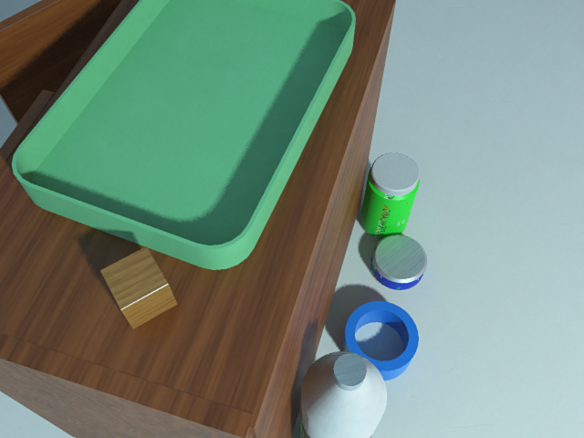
Along the viewing direction, how far away is the cube at (139, 287)?
41.2 cm

Work out how far the bottle is from the camera's viewpoint.
54.3 cm

What would you say the width of the can is?
8.2 cm

